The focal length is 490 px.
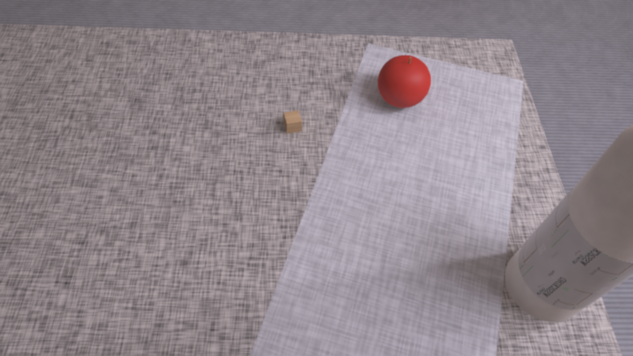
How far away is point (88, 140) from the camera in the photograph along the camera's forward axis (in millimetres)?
648

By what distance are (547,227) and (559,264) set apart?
3.6 centimetres

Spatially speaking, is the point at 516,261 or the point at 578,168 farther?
the point at 578,168

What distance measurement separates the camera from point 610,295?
1546 mm

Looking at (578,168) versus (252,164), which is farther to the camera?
(578,168)

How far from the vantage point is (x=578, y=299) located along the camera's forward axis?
0.485 metres

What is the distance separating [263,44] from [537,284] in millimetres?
514

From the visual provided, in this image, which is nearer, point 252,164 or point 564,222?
point 564,222

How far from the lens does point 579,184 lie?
1.417 feet

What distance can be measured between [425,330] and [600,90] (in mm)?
1939

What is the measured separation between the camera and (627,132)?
38.3 centimetres

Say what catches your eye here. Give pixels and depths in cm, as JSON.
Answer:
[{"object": "cube", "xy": [292, 121], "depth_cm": 65.6}]

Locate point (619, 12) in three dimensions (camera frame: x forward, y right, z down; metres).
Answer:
(2.363, 1.450, -0.791)

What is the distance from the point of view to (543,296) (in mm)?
507

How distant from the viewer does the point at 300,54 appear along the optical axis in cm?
76.0

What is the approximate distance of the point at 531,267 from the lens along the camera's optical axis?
506mm

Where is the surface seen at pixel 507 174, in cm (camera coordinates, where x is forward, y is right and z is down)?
(65.1, 25.1, -0.5)

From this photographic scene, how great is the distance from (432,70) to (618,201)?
0.420 m
